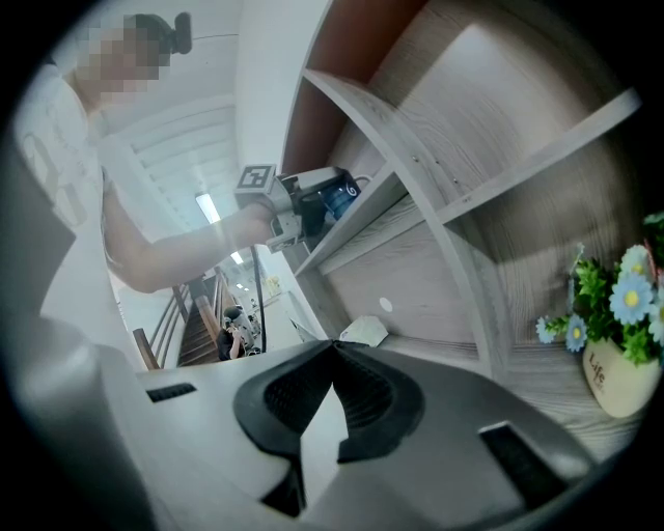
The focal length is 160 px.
i need the depth for the white scrap at column 364, row 330
(Unit: cm)
Answer:
~45.2 centimeters
Of the two, the spot at pixel column 218, row 312 and the spot at pixel column 304, row 128, which one is farther back?
Answer:
the spot at pixel column 218, row 312
Work out how far the spot at pixel column 312, row 142 is from the camera's viewpoint. (Unit: cm)
Answer:
~29.7 centimeters
need distance the white scrap at column 364, row 330 to the spot at pixel column 427, row 283
(Unit: cm)
Answer:
~24.9 centimeters
